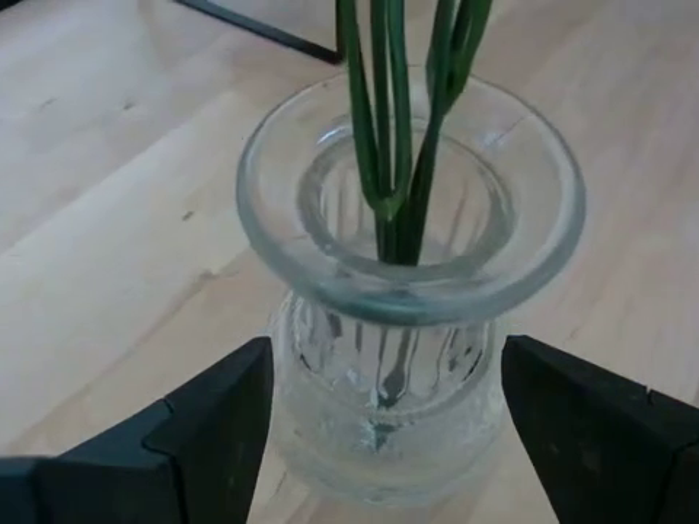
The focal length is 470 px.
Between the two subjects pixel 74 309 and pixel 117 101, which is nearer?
pixel 74 309

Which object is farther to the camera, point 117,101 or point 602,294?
point 117,101

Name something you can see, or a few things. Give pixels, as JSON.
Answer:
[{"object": "glass vase", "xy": [401, 293]}]

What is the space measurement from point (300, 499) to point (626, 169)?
0.224m

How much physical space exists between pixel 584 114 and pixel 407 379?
0.631 feet

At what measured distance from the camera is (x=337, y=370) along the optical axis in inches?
7.28

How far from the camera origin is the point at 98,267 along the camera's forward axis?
22.0 cm

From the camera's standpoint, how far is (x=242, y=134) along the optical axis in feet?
0.878

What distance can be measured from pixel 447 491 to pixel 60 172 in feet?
0.819

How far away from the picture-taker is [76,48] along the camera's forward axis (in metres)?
0.318

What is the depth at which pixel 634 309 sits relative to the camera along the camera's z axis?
8.02 inches

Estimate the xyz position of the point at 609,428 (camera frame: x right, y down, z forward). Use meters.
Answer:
(0.038, 0.024, 0.069)

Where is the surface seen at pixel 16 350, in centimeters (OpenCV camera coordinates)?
(-14.4, 3.8, 19.8)

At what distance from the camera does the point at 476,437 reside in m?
0.175

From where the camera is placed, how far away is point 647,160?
250 millimetres

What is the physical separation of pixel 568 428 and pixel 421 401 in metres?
0.104

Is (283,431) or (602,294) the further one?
(602,294)

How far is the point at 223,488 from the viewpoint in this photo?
7.4cm
